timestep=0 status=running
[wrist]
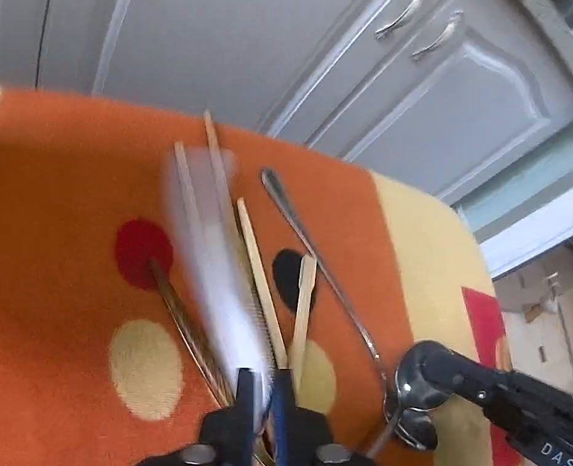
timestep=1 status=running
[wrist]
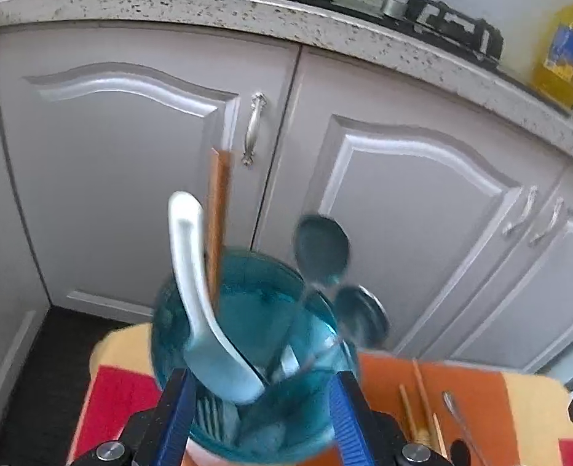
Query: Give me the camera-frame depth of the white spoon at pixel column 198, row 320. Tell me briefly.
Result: Approximately 18.7cm.
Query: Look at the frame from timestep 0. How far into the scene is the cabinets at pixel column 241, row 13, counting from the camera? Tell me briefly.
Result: Estimated at 41.7cm.
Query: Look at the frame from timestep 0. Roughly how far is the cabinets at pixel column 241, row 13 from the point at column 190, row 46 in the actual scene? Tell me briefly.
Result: Best guess: 8.1cm.
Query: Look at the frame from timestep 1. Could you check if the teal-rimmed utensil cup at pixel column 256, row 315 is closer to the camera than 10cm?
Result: No.
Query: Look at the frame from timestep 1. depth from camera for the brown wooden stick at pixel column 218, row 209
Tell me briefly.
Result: It's about 20.2cm away.
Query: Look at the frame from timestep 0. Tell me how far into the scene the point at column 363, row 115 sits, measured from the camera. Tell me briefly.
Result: It's 60.6cm away.
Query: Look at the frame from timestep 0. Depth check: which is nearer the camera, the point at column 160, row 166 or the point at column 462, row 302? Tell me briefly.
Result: The point at column 160, row 166 is nearer.
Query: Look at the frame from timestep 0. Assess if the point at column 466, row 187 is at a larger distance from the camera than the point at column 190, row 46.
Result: Yes.
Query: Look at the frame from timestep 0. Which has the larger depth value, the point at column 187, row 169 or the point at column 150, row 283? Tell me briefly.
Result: Looks like the point at column 187, row 169.
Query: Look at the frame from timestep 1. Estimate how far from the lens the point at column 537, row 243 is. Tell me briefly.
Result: The depth is 59.5cm.
